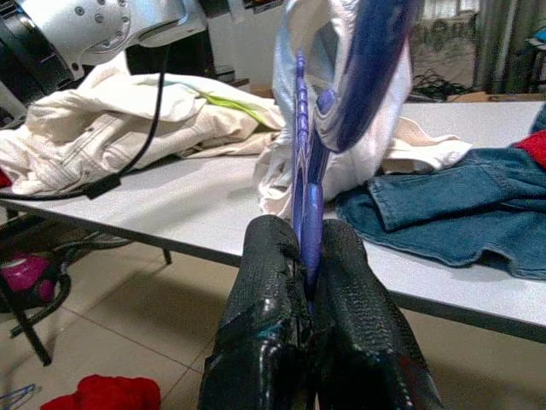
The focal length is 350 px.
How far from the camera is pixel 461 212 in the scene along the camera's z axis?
344 millimetres

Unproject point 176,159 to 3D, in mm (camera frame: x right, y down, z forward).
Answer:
(-193, -87, 674)

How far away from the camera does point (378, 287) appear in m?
0.068

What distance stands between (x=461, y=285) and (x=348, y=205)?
0.142 meters

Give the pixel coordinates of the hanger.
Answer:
(307, 145)

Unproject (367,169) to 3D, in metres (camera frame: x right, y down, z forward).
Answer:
(0.103, -0.037, 0.371)

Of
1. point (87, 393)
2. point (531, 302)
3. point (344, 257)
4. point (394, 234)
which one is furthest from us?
point (87, 393)

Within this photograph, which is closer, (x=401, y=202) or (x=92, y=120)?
(x=401, y=202)

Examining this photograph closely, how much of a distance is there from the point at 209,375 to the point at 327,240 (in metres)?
0.040

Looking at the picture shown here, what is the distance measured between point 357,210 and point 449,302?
0.138 meters

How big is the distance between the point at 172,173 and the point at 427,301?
463 mm

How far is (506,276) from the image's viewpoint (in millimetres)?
277

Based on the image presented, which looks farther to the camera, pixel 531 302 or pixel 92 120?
pixel 92 120

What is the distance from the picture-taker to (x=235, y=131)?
688 mm

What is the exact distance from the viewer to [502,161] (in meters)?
0.374

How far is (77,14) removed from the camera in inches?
9.09

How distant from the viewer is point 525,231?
1.025 feet

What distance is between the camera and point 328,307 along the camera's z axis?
64mm
